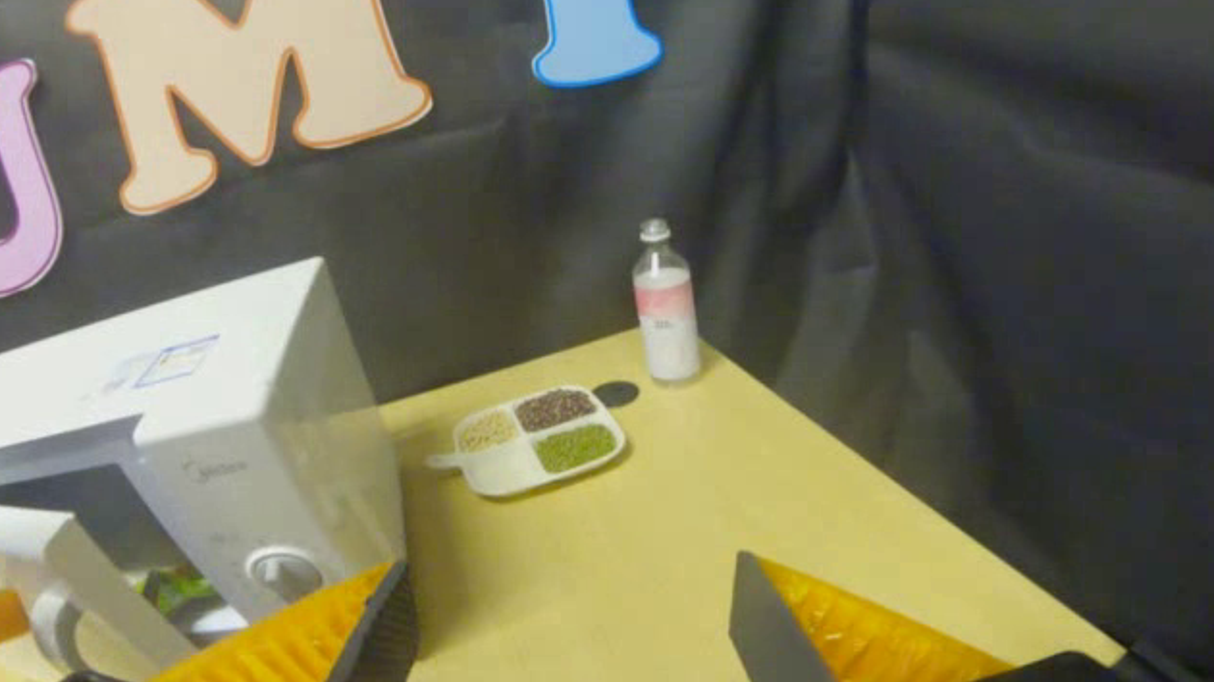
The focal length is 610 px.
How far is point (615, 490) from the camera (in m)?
0.499
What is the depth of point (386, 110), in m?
0.598
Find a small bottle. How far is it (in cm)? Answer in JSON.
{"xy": [659, 278], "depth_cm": 59.2}
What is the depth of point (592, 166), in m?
0.692
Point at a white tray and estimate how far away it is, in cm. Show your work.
Pixel: (505, 471)
Edge pixels: (449, 469), (612, 415)
Span in pixels = sqrt((612 - 449)^2 + (469 - 415)^2) = 172 px
True span: about 16.8 cm
Depth = focal length * true span / span in pixels = 610 * 16.8 / 172 = 59.6 cm
